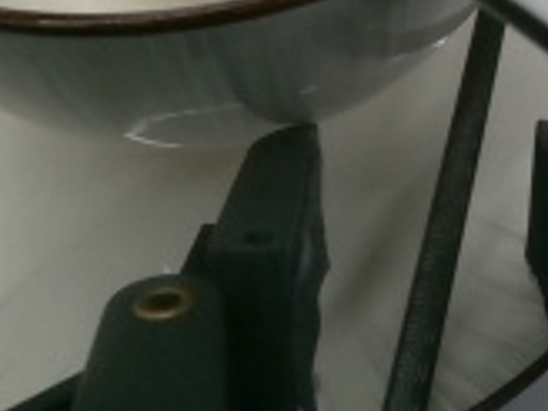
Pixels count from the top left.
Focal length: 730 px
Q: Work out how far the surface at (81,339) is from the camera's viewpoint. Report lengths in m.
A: 0.131 metres
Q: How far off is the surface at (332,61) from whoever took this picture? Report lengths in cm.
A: 8.9 centimetres
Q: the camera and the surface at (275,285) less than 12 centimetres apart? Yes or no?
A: yes
